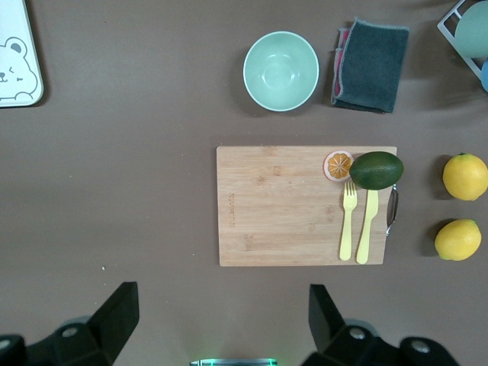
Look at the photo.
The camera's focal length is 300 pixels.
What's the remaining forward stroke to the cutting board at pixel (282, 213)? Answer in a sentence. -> In the gripper's forward direction, the gap from the tips to the cutting board at pixel (282, 213) measures 39.4 cm.
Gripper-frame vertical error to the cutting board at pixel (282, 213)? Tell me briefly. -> It's 4.1 cm down.
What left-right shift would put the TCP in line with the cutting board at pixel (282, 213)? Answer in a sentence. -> With respect to the gripper tips, the lateral displacement of the cutting board at pixel (282, 213) is 8.4 cm right.
